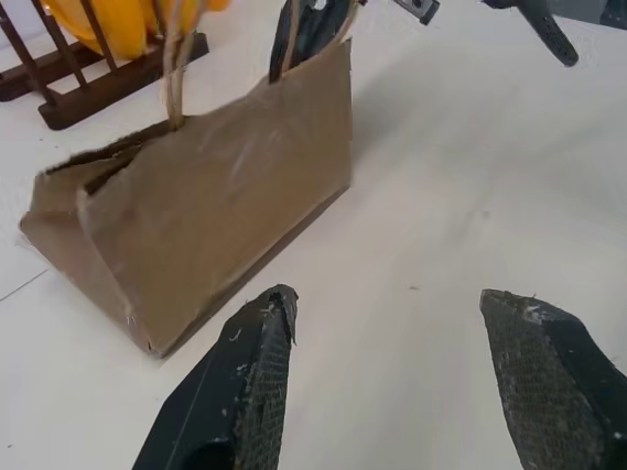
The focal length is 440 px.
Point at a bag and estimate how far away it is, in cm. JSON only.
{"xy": [160, 220], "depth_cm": 22.0}
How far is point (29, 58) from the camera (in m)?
0.435
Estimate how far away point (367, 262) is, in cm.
30.8
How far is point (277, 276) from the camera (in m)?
0.303
